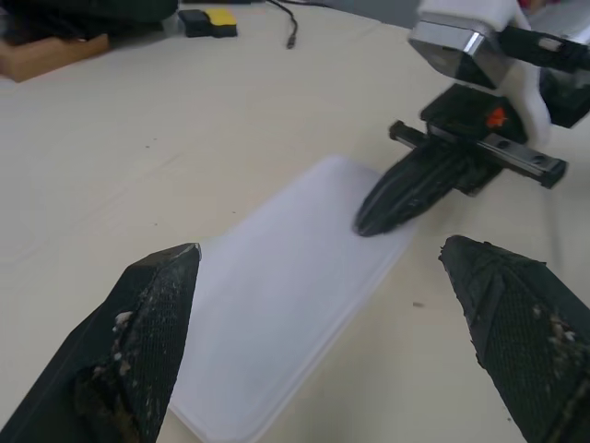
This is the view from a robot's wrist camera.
proximity winner point (497, 76) vs point (265, 265)	point (497, 76)
the white lid at (295, 294) distance to camera (inches)	8.7
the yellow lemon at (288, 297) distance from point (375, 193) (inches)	No yellow lemon visible.
